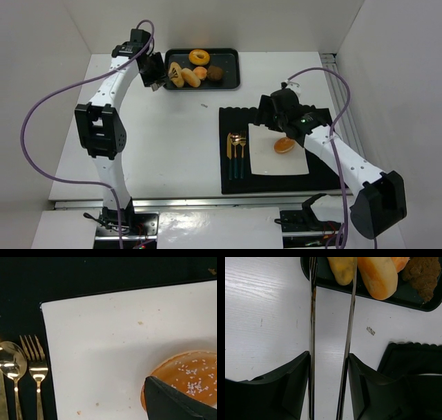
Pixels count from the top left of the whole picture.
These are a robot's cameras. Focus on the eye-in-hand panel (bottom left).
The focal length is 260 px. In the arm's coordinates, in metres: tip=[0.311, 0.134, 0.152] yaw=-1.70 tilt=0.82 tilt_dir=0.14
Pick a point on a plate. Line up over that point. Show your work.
Plate: pixel (112, 409)
Where the gripper would land: (107, 357)
Offset right in the image ≈ 0.006 m
Offset up in the image ≈ -0.055 m
Image right, in the arm's axes = (cos(yaw), sin(yaw)) = (cos(-1.70), sin(-1.70)) = (-0.129, -0.992)
Image up, in the arm's axes = (-sin(yaw), cos(yaw)) = (0.992, -0.129)
Move = offset right · image right + offset up · image up = 0.006 · (-0.129, -0.992) + (-0.055) · (0.992, -0.129) = (-0.055, 0.001) m
New position = tip + move = (0.311, 0.134) + (-0.055, 0.001) = (0.256, 0.135) m
Distance to move = √((-0.055)² + 0.001²) = 0.055 m
Lined up before moving (within 0.02 m)? 0.055 ≥ 0.02, so no
